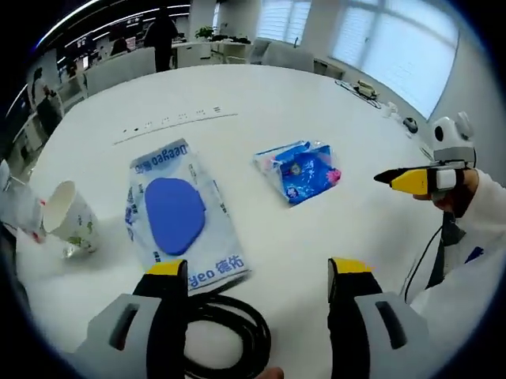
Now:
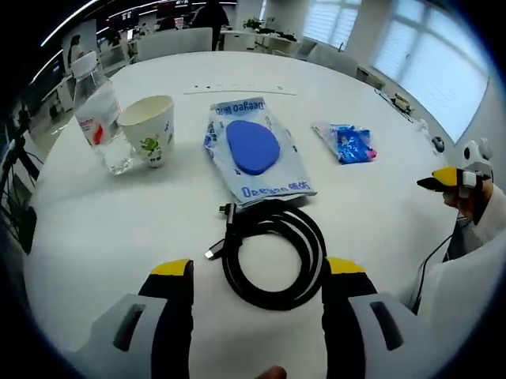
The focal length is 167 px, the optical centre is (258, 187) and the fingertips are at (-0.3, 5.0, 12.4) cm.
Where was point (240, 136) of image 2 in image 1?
[159, 204]
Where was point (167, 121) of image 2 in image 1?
[78, 216]
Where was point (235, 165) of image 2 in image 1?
[155, 246]
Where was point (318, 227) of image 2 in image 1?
[256, 311]
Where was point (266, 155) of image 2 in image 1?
[187, 226]
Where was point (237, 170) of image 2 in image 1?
[157, 255]
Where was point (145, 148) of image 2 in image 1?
[74, 243]
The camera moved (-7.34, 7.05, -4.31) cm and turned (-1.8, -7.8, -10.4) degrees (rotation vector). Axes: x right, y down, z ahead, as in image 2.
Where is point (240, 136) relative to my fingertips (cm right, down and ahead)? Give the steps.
In image 1: (159, 204)
Lens distortion: too large to triangulate
Depth by eye ≈ 24.1 cm
Right of the camera = (x − centre x) × depth / focal length = (240 − 258) × 24.1 / 167 = -2.6 cm
Down from the camera = (y − centre y) × depth / focal length = (136 − 187) × 24.1 / 167 = -7.4 cm
From the fingertips = (right, down, depth) − fingertips = (-2.6, -7.4, 24.1) − (-0.3, 5.0, 12.4) = (-2.3, -12.4, 11.7) cm
Between the fingers? no
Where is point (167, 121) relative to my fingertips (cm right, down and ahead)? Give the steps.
In image 1: (78, 216)
Lens distortion: too large to triangulate
Depth by eye ≈ 16.2 cm
Right of the camera ≈ -10.5 cm
Down from the camera ≈ -7.6 cm
From the fingertips = (right, down, depth) − fingertips = (-10.5, -7.6, 16.2) − (-0.3, 5.0, 12.4) = (-10.2, -12.6, 3.8) cm
Between the fingers? no
